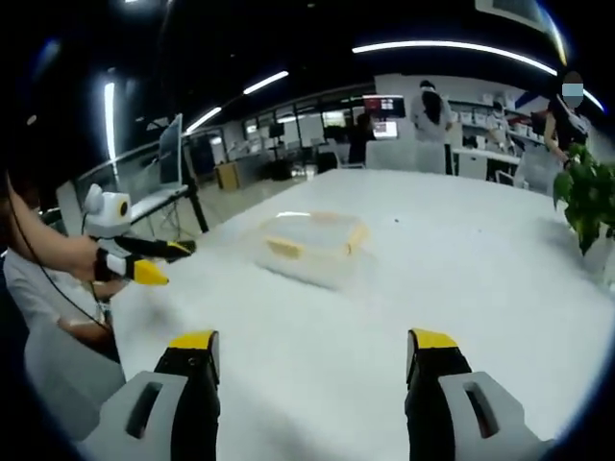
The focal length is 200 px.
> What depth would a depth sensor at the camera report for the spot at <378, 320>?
approx. 23 cm
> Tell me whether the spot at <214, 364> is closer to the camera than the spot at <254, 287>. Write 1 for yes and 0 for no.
1
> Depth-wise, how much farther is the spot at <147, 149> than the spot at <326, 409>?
approx. 348 cm
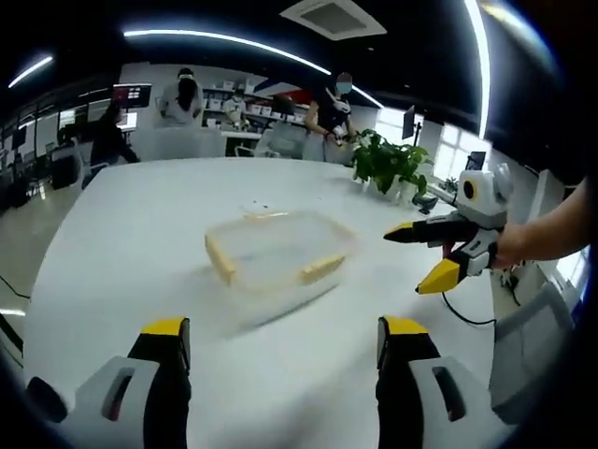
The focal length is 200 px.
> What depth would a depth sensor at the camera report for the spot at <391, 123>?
approx. 436 cm
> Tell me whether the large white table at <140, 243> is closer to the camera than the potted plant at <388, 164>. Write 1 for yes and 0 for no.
1
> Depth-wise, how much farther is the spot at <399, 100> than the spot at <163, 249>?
approx. 349 cm
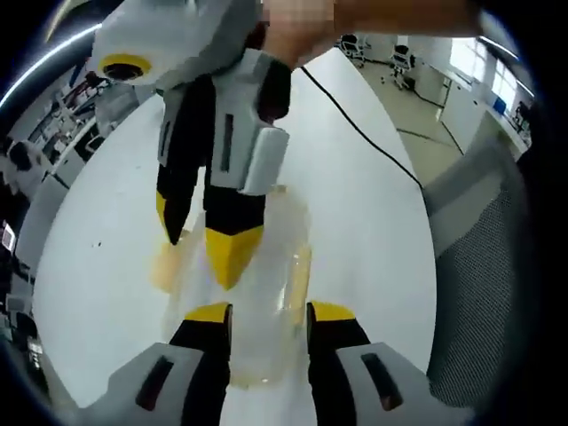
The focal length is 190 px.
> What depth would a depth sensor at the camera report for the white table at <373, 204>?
approx. 24 cm
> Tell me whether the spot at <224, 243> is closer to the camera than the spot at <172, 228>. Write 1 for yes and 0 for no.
1
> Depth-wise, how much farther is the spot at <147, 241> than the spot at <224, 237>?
approx. 16 cm
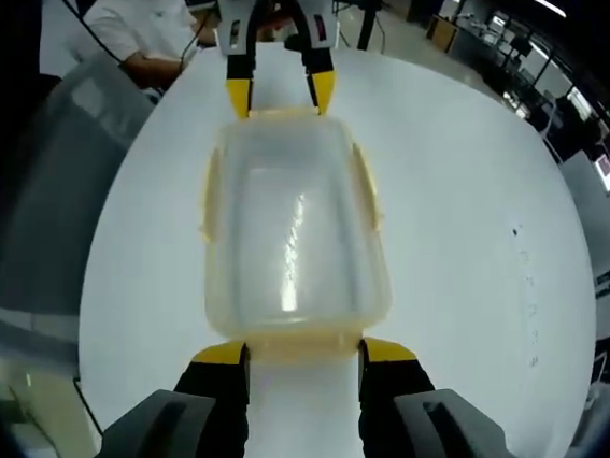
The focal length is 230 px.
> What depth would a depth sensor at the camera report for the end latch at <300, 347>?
approx. 12 cm
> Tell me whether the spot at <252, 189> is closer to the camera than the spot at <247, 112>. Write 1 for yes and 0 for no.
0
